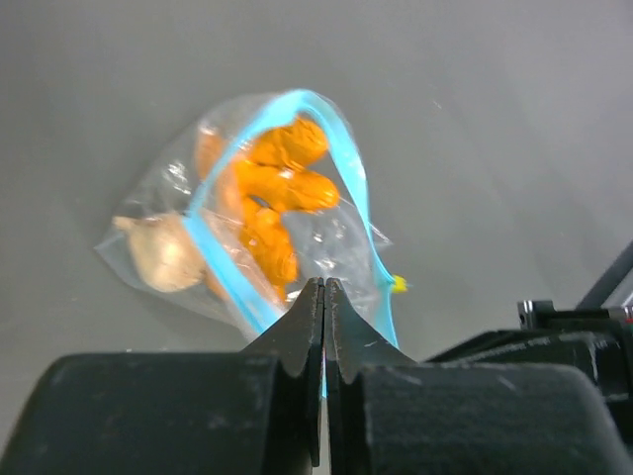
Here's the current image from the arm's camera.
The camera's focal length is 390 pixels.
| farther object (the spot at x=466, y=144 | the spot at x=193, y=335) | spot at x=466, y=144 |
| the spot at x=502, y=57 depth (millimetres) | 369 |
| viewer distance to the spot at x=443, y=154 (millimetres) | 336 |
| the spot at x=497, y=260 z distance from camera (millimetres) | 347 |
